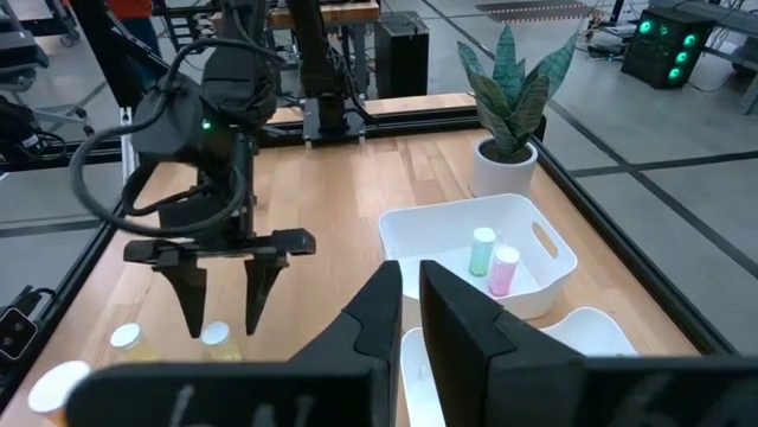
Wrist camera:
Question: To reach the small bottle at 216,339, how far do I go left or right, up or down, forward or back in cm? A rough figure will do.
Answer: The small bottle at 216,339 is 16 cm to the left, 18 cm down and 20 cm forward.

